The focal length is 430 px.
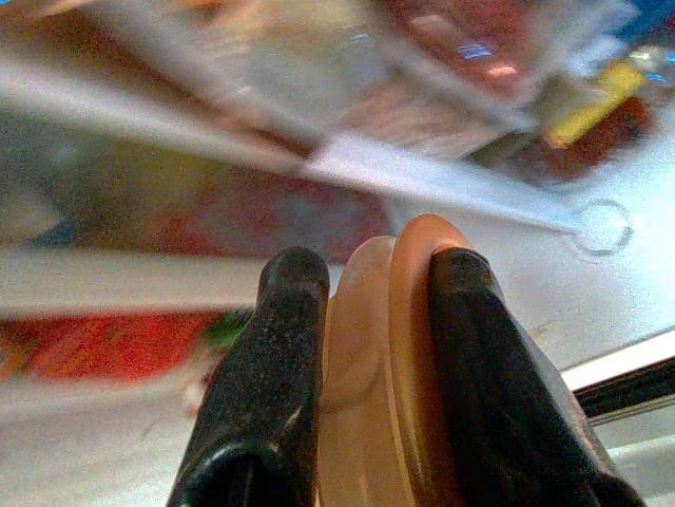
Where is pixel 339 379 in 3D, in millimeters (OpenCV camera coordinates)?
(-1, 23, 78)

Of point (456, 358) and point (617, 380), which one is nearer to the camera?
point (456, 358)

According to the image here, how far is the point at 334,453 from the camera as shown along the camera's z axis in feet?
0.24

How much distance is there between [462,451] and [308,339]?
26mm

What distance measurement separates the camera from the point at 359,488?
2.61 inches

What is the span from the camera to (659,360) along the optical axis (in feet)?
1.32

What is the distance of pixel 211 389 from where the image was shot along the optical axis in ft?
0.20

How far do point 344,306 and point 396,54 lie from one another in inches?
5.00

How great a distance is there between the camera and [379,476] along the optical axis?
0.06 meters

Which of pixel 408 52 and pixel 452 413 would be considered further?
pixel 408 52

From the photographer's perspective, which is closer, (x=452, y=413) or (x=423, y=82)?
(x=452, y=413)

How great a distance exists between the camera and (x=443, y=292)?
0.248 ft

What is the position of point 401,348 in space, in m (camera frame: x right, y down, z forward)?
(0.010, 0.016, 0.071)

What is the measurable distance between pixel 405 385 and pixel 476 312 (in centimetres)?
1.6

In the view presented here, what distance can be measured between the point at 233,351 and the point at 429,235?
0.171ft

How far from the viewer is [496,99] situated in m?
0.23

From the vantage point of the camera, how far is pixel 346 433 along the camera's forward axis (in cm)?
7.1
